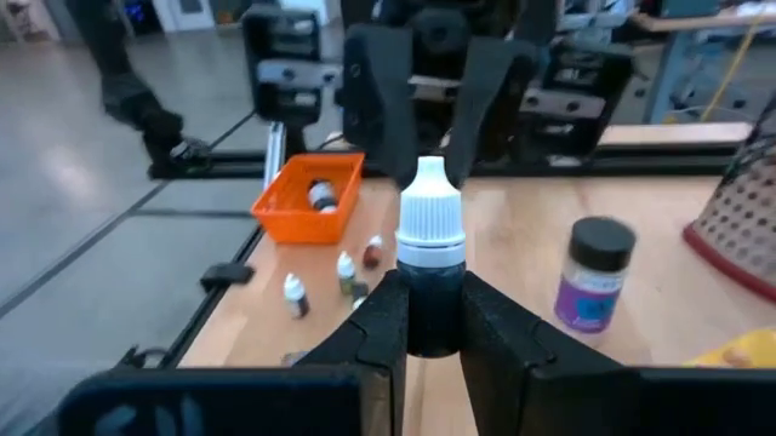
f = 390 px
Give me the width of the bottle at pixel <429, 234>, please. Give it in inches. 0.7 inches, roughly.
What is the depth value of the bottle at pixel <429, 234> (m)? Depth: 0.093 metres.
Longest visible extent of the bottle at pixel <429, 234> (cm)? I make the bottle at pixel <429, 234> about 4.9 centimetres.
